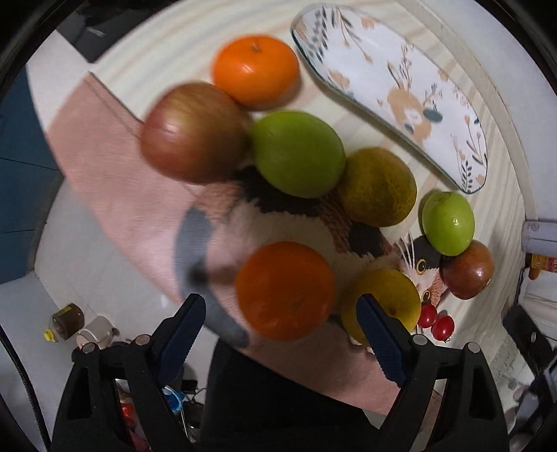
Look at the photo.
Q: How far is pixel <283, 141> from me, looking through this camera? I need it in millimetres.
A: 103 millimetres
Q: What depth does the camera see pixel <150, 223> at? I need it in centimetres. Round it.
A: 13 centimetres
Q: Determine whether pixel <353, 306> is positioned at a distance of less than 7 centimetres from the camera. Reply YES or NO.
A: NO
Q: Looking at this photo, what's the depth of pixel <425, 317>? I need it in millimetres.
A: 170 millimetres
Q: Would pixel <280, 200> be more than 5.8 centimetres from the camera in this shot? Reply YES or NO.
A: YES
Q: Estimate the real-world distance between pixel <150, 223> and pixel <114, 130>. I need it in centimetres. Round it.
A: 9 centimetres
